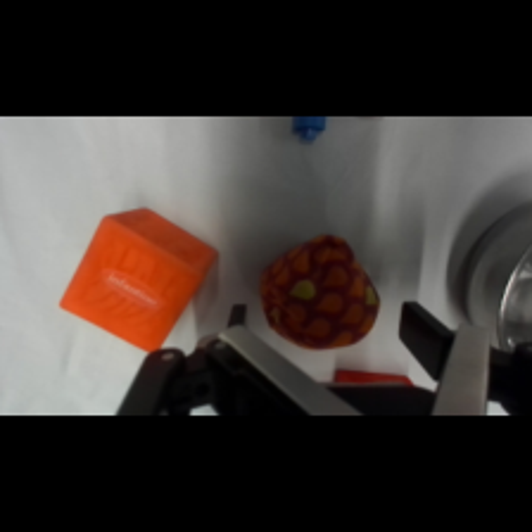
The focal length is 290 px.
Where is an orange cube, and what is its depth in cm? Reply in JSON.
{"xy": [136, 276], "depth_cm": 14.3}
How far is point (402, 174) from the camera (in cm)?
18.3
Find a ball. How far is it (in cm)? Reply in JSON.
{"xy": [319, 293], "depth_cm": 15.1}
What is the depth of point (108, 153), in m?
0.18
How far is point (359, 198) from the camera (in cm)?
18.6
